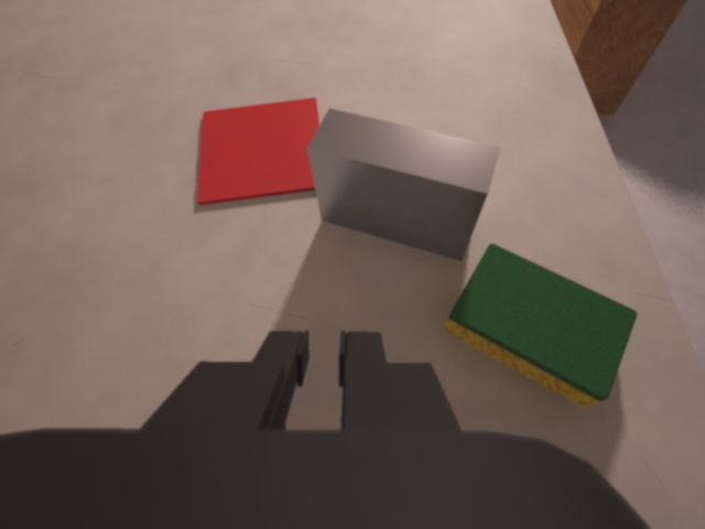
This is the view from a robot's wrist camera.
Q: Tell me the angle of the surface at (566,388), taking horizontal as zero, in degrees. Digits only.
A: 89
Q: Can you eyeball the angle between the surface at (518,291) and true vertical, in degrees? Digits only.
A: 90
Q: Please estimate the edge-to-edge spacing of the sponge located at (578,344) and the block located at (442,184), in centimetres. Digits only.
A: 1.1
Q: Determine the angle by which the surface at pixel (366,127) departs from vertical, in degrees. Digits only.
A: 90
